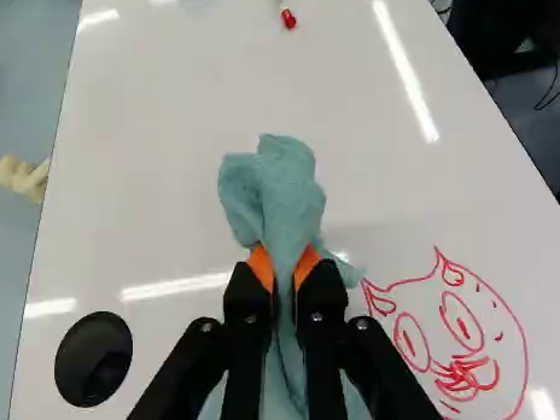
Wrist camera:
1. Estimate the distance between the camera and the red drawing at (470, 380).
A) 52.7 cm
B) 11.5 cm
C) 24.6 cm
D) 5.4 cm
C)
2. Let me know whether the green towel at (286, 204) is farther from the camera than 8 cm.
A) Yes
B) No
A)
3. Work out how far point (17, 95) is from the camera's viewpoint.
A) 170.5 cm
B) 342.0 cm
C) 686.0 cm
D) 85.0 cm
A)
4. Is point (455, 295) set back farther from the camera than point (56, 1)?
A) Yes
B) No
B)
